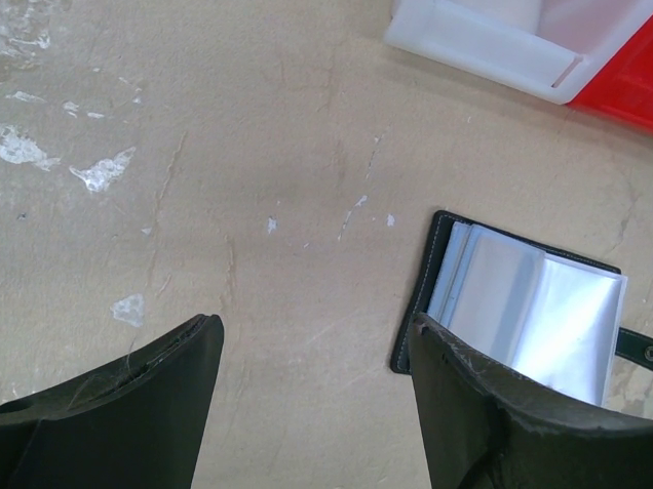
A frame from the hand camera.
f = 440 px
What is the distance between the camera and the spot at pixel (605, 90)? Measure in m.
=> It's roughly 0.252 metres from the lens.
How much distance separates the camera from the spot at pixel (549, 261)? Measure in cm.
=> That's 28.7 centimetres.
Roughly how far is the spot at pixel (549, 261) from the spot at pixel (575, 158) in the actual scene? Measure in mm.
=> Best guess: 76 millimetres.
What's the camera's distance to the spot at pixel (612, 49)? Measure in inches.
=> Around 9.0 inches.
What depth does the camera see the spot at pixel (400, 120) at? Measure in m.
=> About 0.260 metres from the camera.
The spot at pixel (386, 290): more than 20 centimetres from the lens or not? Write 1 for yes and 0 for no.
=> 1
